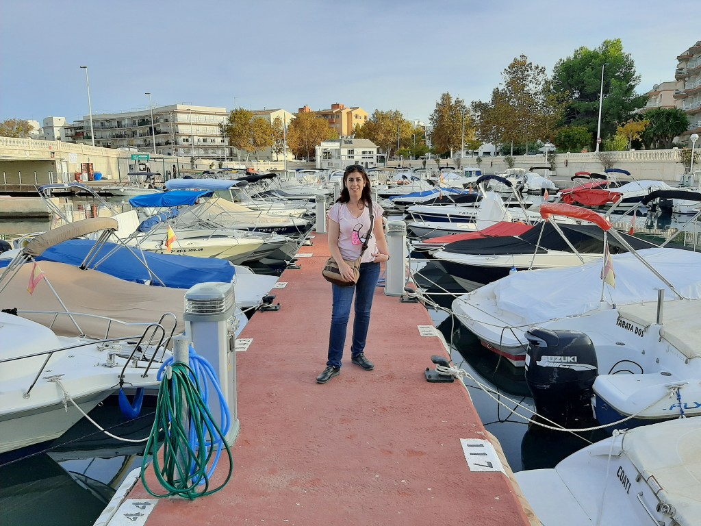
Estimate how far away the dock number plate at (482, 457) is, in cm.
327.5
